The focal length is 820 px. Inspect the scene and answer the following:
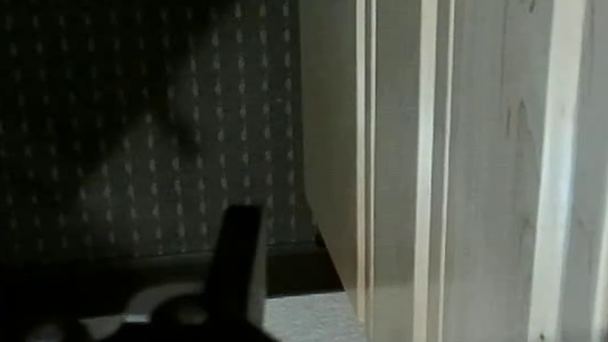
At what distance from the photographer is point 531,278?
0.283 m

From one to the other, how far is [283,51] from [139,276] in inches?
11.60

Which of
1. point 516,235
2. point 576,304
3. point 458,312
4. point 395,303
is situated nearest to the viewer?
point 576,304

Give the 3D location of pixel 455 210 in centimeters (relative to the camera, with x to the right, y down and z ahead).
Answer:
(6.7, 1.7, 36.0)

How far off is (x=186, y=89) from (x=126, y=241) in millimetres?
184

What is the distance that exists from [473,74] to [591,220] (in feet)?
0.338

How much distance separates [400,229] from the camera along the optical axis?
456 millimetres

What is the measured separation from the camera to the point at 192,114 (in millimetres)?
866

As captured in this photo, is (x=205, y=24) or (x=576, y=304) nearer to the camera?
(x=576, y=304)

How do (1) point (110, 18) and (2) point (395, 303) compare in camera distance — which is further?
(1) point (110, 18)

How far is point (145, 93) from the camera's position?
852 millimetres

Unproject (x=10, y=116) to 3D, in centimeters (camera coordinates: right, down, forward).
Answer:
(-29.5, -5.5, 84.3)

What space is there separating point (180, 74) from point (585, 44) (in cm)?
65.2

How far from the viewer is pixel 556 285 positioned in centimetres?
26.4

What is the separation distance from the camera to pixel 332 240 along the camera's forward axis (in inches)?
27.05

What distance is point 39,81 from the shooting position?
83.4 cm

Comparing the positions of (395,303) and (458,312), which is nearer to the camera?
(458,312)

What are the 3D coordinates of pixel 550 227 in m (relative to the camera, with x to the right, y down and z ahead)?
(0.081, 0.018, 0.266)

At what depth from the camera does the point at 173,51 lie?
840 mm

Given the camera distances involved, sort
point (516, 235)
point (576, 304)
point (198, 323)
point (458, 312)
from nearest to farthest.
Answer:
point (198, 323) < point (576, 304) < point (516, 235) < point (458, 312)

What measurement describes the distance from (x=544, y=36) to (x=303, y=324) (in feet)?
2.067

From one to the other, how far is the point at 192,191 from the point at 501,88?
63.4 centimetres

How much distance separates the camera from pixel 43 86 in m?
0.837
